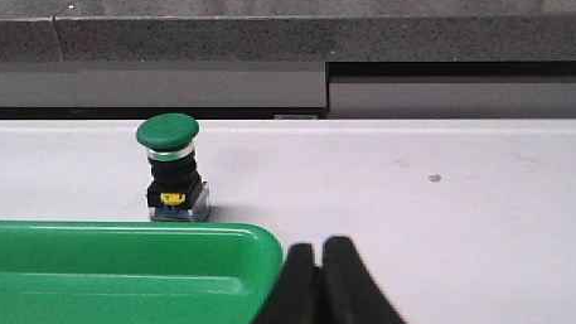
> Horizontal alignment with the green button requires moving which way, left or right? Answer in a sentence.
Aligning the TCP with the green button requires a shift to the left.
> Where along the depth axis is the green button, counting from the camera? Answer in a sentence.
Relative to the camera, the green button sits at a depth of 385 millimeters.
